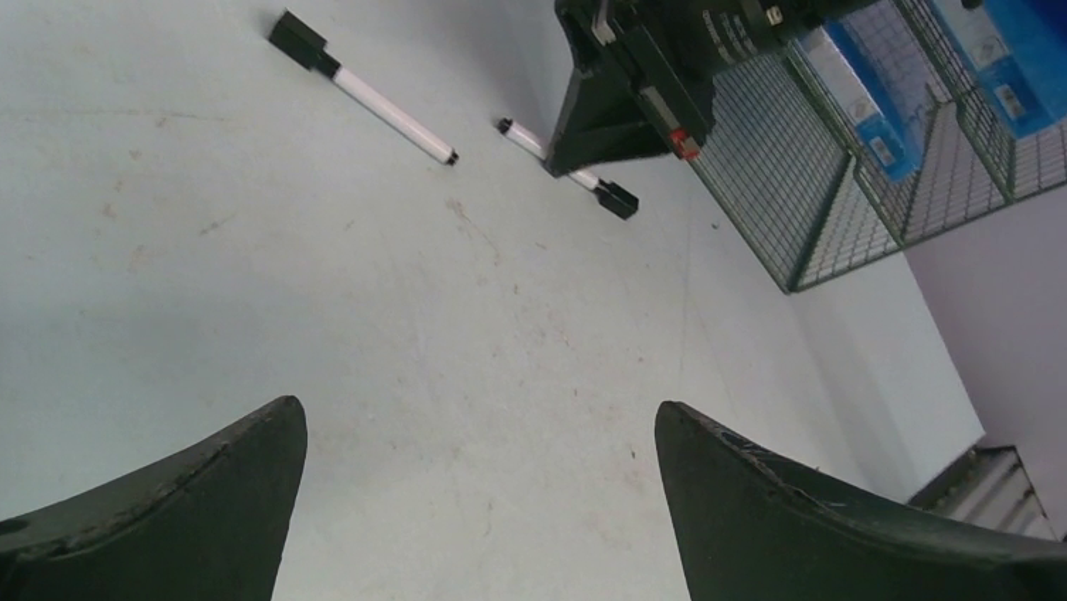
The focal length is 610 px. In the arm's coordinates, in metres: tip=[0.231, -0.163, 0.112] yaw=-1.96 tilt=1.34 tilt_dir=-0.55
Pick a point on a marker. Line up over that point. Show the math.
Marker: at (294, 36)
Where the gripper would land: (320, 484)
Error right in the picture ≈ -0.040 m
Error up in the picture ≈ 0.197 m
Picture right, in the arm's axes = (cos(yaw), sin(yaw)) = (cos(-1.96), sin(-1.96)) = (-0.379, -0.925)
Picture up, in the arm's axes = (-sin(yaw), cos(yaw)) = (0.925, -0.379)
Move = error right * picture right + error up * picture up = -0.040 * (-0.379, -0.925) + 0.197 * (0.925, -0.379) = (0.197, -0.038) m
New position = tip + move = (0.231, -0.163) + (0.197, -0.038) = (0.428, -0.201) m
Length of the move = sqrt(0.197^2 + (-0.038)^2) = 0.201 m
Lined up before moving (within 0.02 m)? 0.201 >= 0.02, so no
